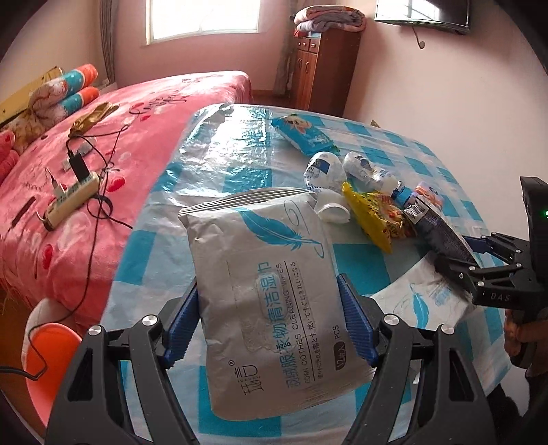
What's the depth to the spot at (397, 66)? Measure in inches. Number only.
29.3
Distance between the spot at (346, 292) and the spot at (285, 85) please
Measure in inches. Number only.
105.9
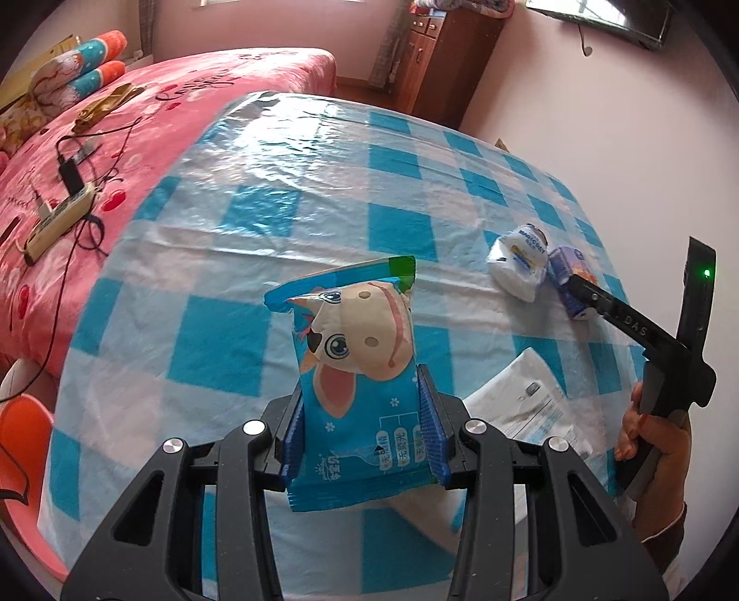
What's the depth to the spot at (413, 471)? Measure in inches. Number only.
3.7
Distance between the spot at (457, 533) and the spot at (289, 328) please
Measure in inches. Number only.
6.1
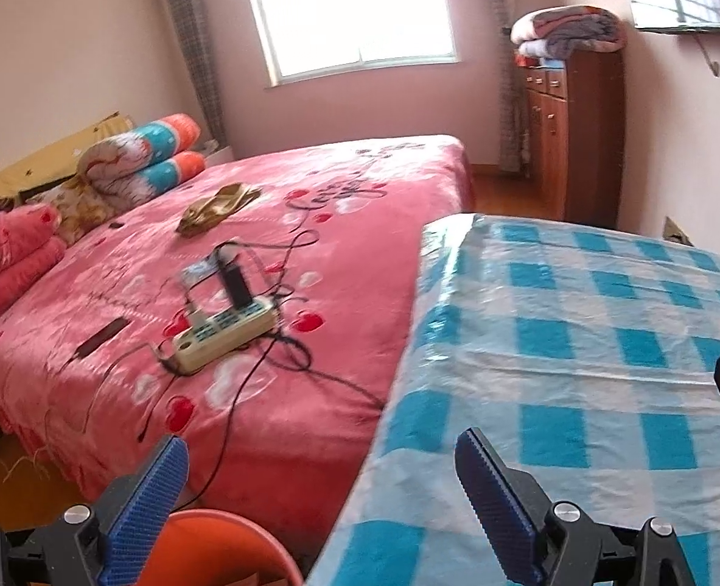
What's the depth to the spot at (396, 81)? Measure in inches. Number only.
95.6
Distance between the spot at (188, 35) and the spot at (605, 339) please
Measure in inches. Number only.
130.4
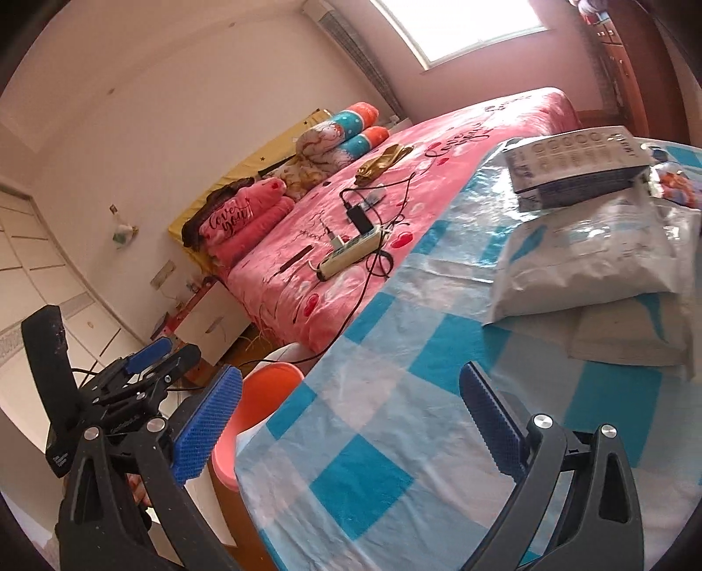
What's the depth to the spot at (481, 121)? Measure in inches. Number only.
35.8
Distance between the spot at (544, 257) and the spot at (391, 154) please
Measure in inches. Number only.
46.3
